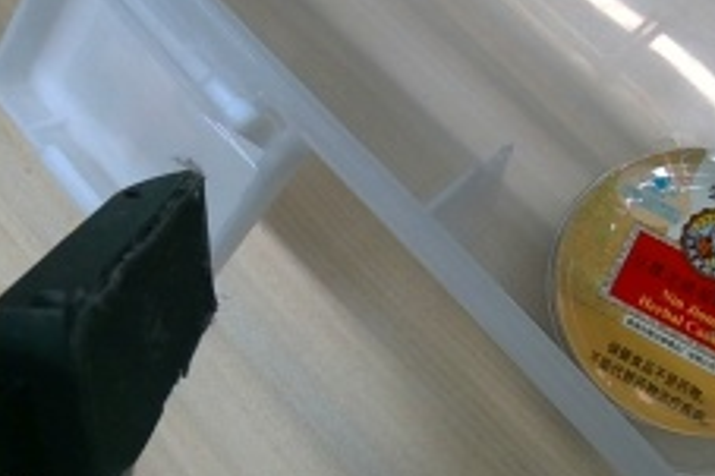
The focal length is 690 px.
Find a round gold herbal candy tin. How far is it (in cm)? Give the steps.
Location: (656, 348)
Edges: (636, 162), (682, 433)
Size in pixels = √((682 - 636)² + (433 - 162)²) = 275 px
Real size ≈ 6.4 cm
Depth = focal length × real size / size in pixels = 690 × 6.4 / 275 = 16.1 cm
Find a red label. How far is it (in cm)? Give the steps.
Location: (663, 285)
Edges: (674, 326), (701, 276)
Size in pixels = √((701 - 674)² + (326 - 276)²) = 57 px
Real size ≈ 1.4 cm
Depth = focal length × real size / size in pixels = 690 × 1.4 / 57 = 16.9 cm
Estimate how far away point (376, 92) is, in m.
0.209
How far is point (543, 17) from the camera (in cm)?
21.1
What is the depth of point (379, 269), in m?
0.198
